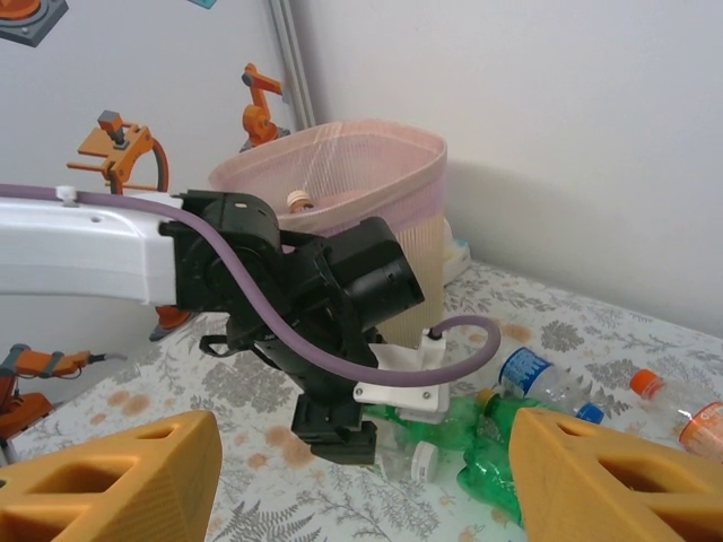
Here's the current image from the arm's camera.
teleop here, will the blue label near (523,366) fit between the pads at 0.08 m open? Yes.
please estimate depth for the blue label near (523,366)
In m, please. 0.527 m.
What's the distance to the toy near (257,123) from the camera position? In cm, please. 87.1 cm.
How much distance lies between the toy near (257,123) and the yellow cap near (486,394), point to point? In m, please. 0.661 m.
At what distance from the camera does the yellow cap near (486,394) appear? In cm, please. 51.7 cm.
